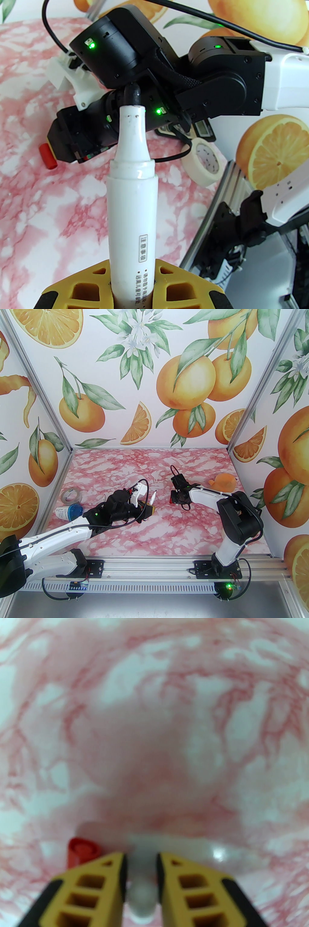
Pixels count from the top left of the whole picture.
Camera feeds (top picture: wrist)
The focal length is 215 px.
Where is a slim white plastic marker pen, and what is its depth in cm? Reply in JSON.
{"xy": [132, 196], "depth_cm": 5.5}
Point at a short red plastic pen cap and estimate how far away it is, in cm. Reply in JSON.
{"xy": [47, 156], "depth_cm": 29.3}
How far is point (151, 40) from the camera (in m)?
0.152
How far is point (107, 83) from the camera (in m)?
0.182
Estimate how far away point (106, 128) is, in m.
0.225
